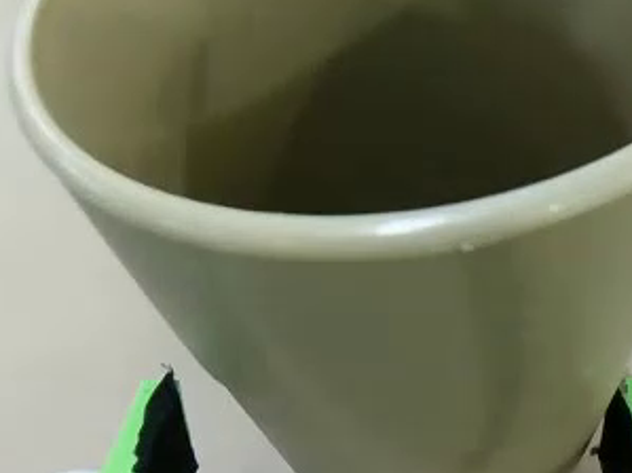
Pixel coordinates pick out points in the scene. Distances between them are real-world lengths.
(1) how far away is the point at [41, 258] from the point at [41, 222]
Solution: 1.8 centimetres
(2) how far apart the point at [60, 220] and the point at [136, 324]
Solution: 6.3 centimetres
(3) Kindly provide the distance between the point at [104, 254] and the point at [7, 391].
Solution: 6.0 centimetres
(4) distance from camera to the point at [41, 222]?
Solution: 28.4 centimetres
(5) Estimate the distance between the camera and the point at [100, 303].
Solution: 25.6 centimetres
